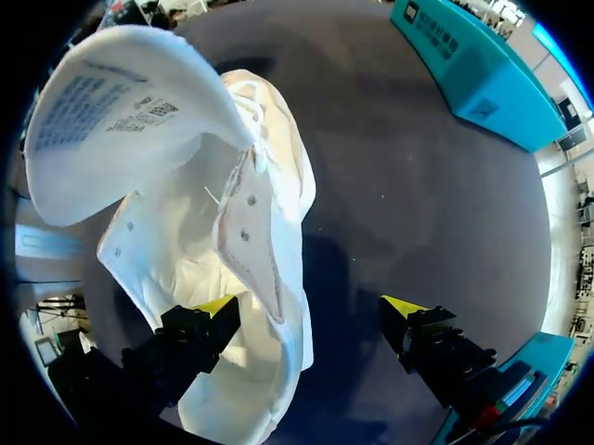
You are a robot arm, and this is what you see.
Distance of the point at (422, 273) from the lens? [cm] It's roughly 16.4 cm from the lens.
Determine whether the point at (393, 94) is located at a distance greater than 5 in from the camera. Yes.
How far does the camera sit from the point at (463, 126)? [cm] I'd estimate 18.7 cm.
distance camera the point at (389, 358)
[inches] Somewhere near 6.0 in.
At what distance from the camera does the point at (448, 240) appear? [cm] Close to 16.8 cm.
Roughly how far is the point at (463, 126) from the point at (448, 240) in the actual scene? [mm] They're about 178 mm apart.
